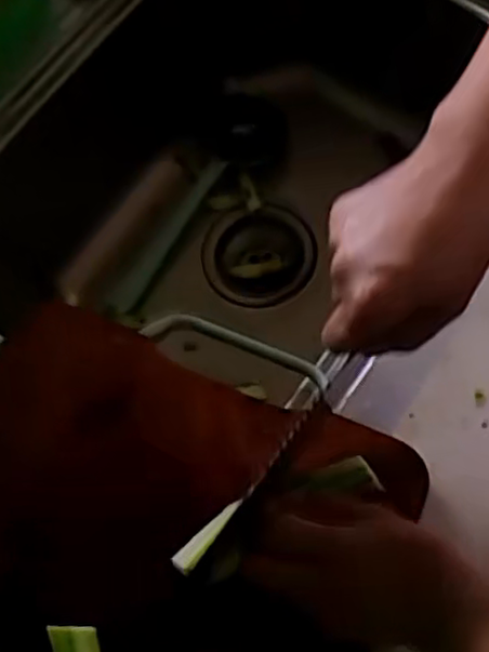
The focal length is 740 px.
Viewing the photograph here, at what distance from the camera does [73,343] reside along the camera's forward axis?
18.77 inches

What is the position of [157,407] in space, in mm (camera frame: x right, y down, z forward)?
(-50, 51, 467)

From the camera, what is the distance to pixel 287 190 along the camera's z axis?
745 mm

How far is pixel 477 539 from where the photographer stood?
43.8 centimetres

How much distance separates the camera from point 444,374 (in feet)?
1.56

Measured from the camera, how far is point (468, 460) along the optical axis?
45.6cm

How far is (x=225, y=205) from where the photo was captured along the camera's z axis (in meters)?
0.77

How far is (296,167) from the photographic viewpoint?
2.466 ft

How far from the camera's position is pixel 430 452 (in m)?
0.46

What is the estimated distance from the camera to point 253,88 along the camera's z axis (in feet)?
2.55

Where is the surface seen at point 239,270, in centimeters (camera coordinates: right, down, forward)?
(0.0, -5.3, 75.7)
